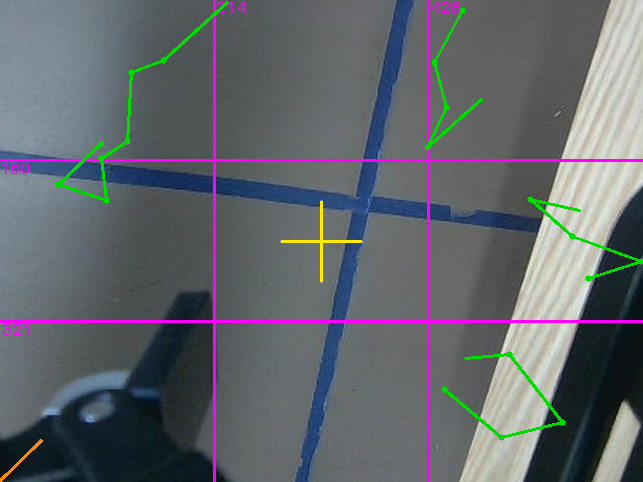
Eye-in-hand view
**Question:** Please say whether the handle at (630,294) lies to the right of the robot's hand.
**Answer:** Yes.

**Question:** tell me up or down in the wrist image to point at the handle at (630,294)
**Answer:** Up.

